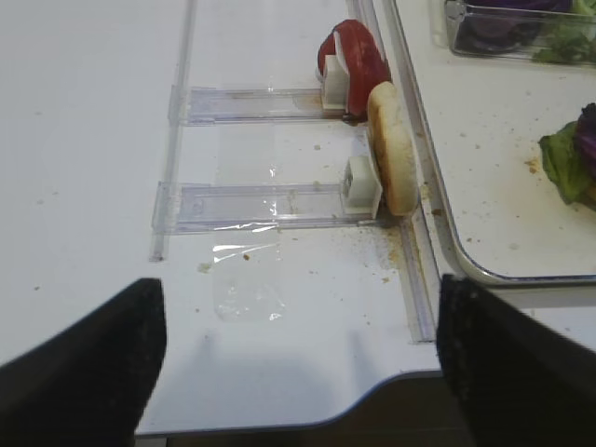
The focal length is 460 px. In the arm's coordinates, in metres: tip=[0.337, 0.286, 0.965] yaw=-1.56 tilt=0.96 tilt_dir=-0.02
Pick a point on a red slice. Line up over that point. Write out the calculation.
Red slice: at (367, 67)
Where the gripper would land: (284, 411)
Error right in the image ≈ 0.056 m
Error up in the image ≈ 0.223 m
Image right, in the arm's axes = (cos(yaw), sin(yaw)) = (cos(-1.56), sin(-1.56)) = (0.011, -1.000)
Image up, in the arm's axes = (-sin(yaw), cos(yaw)) = (1.000, 0.011)
Move = error right × image right + error up × image up = 0.056 × (0.011, -1.000) + 0.223 × (1.000, 0.011) = (0.224, -0.054) m
New position = tip + move = (0.337, 0.286) + (0.224, -0.054) = (0.561, 0.232) m
Length of the move = √(0.224² + (-0.054)²) = 0.230 m
Lined up before the move (within 0.02 m)? 0.230 ≥ 0.02, so no
